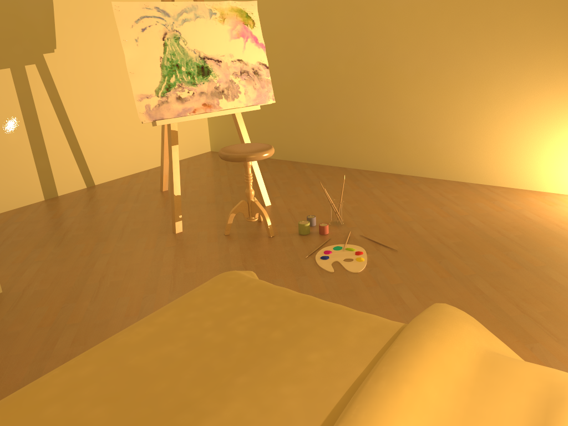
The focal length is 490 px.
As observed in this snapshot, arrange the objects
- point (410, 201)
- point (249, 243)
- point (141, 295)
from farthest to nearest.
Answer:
point (410, 201)
point (249, 243)
point (141, 295)

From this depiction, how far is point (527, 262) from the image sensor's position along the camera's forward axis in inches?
103

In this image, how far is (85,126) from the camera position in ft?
14.3

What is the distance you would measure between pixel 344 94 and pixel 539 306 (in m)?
2.73

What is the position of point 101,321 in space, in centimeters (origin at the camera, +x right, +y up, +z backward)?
(-84, -50, -227)

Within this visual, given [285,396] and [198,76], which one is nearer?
[285,396]

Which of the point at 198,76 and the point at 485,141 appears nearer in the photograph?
the point at 198,76

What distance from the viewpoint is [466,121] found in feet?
12.6

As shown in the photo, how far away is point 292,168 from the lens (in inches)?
186

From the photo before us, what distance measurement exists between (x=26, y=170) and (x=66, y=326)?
2236 mm

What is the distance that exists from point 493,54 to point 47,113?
353cm

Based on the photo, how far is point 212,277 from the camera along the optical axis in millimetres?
2638

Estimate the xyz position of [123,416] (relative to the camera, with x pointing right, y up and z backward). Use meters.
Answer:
(-0.35, -0.45, -1.09)

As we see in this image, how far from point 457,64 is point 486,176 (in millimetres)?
899

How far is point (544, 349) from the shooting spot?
6.24 ft

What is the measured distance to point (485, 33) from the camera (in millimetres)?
3578

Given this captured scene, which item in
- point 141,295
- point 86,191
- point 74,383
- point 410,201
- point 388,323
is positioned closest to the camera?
point 74,383

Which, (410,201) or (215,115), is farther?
(410,201)

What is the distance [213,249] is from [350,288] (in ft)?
3.09

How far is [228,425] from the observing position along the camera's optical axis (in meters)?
1.04

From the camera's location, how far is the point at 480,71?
12.1ft

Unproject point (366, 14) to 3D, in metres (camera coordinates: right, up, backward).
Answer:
(0.68, 1.64, -4.07)

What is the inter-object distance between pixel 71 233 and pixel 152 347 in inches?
92.0
